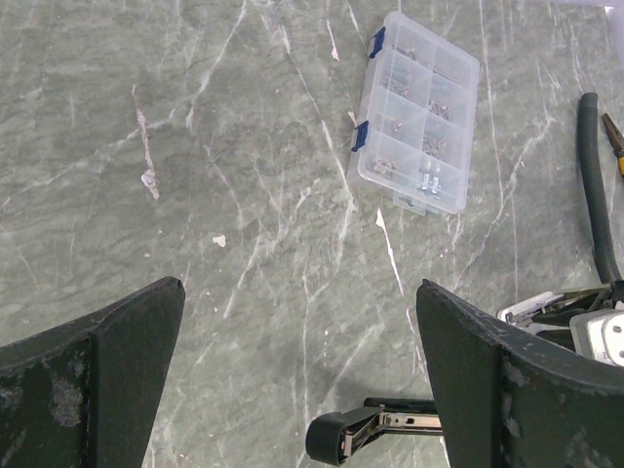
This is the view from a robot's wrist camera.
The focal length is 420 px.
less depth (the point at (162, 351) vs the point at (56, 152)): the point at (162, 351)
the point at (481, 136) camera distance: 0.556m
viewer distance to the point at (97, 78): 0.364m
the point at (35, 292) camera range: 0.319m
